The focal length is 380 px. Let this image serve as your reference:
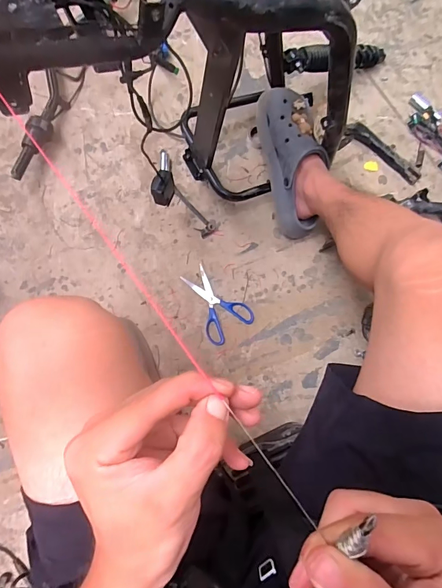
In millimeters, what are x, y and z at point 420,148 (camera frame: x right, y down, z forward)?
(422, -308, 798)

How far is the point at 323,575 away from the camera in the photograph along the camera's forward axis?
0.166m

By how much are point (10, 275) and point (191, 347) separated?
0.386m

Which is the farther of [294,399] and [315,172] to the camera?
[294,399]

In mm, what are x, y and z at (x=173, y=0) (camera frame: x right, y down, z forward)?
(-40, -247, 317)

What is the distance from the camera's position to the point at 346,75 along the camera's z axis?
0.469m

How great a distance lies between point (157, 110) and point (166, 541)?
2.730 ft

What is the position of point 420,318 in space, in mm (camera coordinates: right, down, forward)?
(183, 23, 346)

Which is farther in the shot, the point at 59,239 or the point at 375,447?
the point at 59,239

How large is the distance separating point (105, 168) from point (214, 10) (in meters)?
0.526

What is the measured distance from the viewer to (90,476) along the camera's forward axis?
0.609 ft

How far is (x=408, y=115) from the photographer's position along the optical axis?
810 mm

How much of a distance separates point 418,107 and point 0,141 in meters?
0.890

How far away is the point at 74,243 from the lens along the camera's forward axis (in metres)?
0.762

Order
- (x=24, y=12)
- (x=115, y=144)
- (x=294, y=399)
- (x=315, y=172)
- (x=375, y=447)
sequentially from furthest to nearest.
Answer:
(x=115, y=144), (x=294, y=399), (x=315, y=172), (x=375, y=447), (x=24, y=12)

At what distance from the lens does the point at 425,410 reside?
336 millimetres

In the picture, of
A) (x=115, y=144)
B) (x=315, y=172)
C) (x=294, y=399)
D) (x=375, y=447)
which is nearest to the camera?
(x=375, y=447)

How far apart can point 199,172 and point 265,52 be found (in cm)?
24.3

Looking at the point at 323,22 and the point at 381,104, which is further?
the point at 381,104

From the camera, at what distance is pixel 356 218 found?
0.503 metres

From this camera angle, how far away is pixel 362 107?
2.727 ft

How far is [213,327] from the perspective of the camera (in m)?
0.736

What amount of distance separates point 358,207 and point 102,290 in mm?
494
